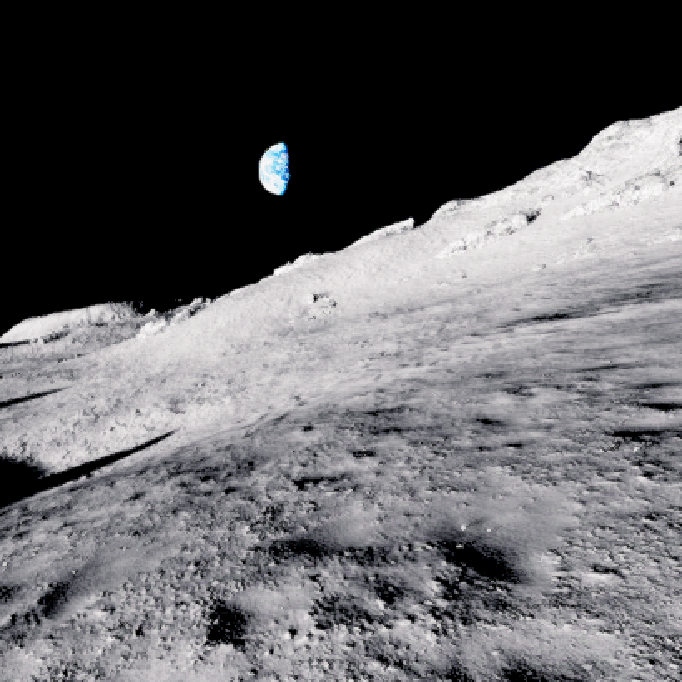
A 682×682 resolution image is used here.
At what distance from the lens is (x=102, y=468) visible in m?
32.1

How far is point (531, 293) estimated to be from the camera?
40.4 m

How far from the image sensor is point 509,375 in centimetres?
1134

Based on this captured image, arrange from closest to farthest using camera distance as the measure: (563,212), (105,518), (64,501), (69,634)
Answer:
(69,634) → (105,518) → (64,501) → (563,212)

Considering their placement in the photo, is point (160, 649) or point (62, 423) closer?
point (160, 649)

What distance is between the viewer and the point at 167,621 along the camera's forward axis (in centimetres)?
418

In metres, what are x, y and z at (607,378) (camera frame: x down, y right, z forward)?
(0.65, 4.49, 8.67)

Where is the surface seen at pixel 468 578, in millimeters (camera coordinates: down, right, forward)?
(1737, 932, 3703)

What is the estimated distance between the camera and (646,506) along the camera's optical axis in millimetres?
4114

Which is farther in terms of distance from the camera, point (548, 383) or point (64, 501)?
point (64, 501)

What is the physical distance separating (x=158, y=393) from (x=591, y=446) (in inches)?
1985

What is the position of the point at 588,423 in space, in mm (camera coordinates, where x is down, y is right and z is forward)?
(1085, 3223, 6684)

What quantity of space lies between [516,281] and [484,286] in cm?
392

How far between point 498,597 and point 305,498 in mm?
3402

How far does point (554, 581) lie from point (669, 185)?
6006cm

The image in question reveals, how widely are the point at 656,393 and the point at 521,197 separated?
245 feet

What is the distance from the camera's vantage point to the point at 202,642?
3.74m

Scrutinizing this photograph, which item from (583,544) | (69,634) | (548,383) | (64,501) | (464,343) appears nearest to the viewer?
(583,544)

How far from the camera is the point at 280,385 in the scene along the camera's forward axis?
38.0 m

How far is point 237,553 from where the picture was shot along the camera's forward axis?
5222mm

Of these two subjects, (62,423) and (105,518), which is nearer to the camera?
(105,518)

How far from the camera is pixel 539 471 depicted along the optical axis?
5.42 metres

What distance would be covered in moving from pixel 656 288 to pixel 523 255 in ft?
114
